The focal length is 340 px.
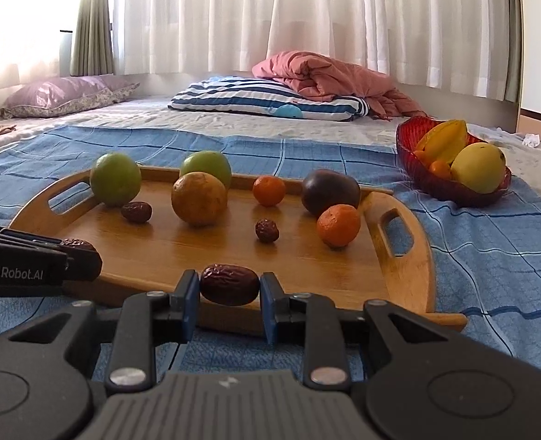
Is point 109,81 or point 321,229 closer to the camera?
point 321,229

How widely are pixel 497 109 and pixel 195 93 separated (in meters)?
1.597

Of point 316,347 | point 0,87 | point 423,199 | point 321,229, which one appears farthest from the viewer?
point 0,87

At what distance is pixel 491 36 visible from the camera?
137.8cm

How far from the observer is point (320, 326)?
82 millimetres

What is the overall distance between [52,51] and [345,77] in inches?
55.69

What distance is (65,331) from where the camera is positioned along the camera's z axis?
6.6 centimetres

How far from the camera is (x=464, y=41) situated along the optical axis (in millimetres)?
1426

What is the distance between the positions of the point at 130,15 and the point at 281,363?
6.476 ft

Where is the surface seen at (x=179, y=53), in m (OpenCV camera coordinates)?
(-0.471, -0.884, 1.632)

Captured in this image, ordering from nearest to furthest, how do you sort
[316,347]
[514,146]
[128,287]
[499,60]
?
[316,347], [128,287], [514,146], [499,60]

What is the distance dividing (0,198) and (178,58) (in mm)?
1542

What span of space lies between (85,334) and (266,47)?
5.779 ft

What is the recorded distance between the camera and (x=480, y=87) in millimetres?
1498

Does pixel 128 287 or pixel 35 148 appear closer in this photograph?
pixel 128 287

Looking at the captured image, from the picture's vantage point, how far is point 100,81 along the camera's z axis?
1.453 m

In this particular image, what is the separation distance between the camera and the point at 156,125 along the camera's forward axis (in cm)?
91.4

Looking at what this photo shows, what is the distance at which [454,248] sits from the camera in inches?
12.66

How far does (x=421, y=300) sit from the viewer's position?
0.215 meters

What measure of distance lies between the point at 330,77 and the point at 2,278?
1.202m

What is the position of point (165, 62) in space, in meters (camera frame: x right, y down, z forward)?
(-0.557, -0.852, 1.666)

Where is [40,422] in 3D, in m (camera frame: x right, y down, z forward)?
(-0.035, 0.033, 0.038)

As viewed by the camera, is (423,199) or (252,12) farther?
(252,12)
